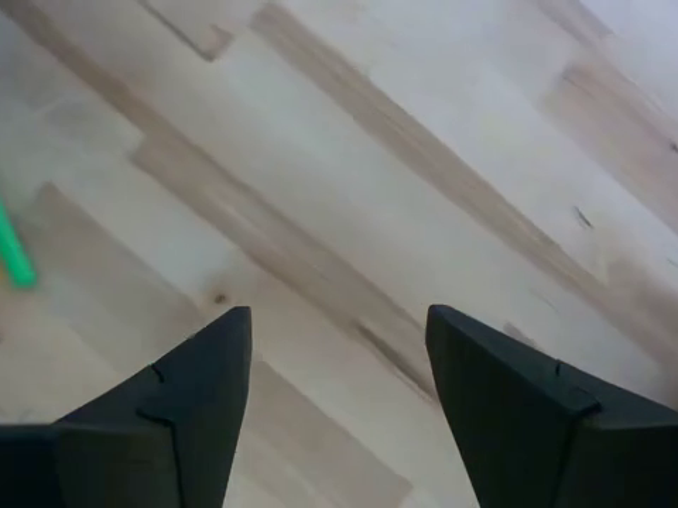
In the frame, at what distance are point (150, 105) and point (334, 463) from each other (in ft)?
0.60

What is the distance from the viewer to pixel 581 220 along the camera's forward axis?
9.02 inches

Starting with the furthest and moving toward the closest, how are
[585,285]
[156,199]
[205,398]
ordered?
1. [585,285]
2. [156,199]
3. [205,398]

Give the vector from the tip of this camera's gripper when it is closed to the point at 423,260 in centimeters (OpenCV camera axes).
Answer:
(3.6, -1.6, 10.8)

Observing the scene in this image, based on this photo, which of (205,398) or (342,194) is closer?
(205,398)

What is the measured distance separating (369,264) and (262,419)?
86 mm

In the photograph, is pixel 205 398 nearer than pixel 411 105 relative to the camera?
Yes

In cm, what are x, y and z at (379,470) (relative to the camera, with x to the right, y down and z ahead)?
(1.8, 10.1, 21.3)

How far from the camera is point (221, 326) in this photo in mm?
89

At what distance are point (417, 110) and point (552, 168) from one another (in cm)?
7.2

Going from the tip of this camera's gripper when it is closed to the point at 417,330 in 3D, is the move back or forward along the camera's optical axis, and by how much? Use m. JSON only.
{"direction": "forward", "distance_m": 0.107}

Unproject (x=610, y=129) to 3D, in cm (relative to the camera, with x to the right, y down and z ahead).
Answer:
(13.2, -6.1, 23.2)

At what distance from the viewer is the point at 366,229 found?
213mm

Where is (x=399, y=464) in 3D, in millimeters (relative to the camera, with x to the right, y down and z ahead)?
(28, 98, 214)

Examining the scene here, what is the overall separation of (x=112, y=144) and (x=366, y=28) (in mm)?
128

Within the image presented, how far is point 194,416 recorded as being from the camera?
2.45 inches

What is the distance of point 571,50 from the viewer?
23.0 centimetres

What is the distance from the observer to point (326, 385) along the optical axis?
210mm

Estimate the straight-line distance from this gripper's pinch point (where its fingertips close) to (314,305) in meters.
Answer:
0.10

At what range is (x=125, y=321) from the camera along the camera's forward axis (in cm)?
19.7

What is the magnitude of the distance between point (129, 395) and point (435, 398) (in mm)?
179

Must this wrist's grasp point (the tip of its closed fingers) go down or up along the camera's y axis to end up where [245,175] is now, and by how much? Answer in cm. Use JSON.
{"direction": "up", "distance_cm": 5.4}

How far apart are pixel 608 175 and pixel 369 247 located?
0.12 metres

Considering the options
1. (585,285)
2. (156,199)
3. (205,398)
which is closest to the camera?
(205,398)

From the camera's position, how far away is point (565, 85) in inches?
9.03

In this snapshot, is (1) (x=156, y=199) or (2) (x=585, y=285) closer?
(1) (x=156, y=199)

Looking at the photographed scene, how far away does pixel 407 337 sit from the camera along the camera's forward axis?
215 mm
